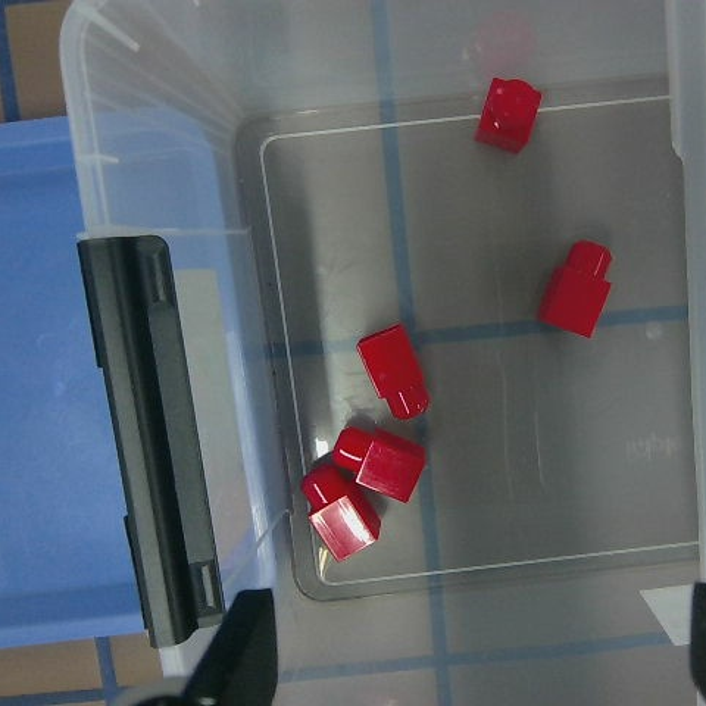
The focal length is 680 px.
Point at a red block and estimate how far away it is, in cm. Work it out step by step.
Pixel: (577, 290)
Edges: (564, 328), (594, 243)
Span in the image = √((594 − 564)² + (328 − 243)²) = 90 px
True span ≈ 5.6 cm
Depth = focal length × true span ÷ span in the image = 680 × 5.6 ÷ 90 = 42.3 cm
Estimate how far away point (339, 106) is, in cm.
43.2
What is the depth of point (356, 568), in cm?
47.7
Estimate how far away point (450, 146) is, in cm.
43.8
